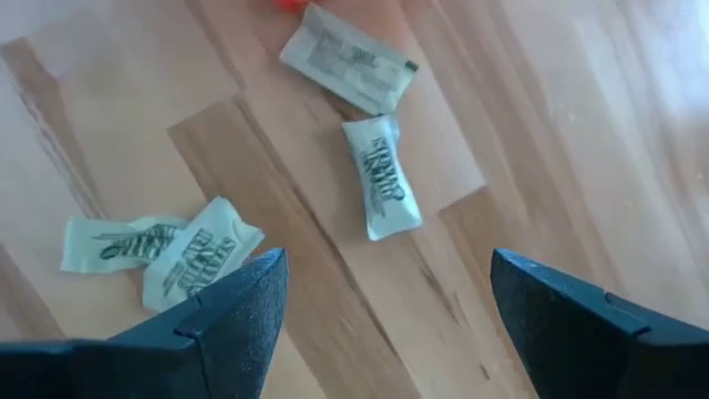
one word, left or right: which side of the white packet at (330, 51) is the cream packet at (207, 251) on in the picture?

left

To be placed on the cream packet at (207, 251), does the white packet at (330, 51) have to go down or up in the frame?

down

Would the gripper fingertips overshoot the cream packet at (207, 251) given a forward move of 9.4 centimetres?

yes

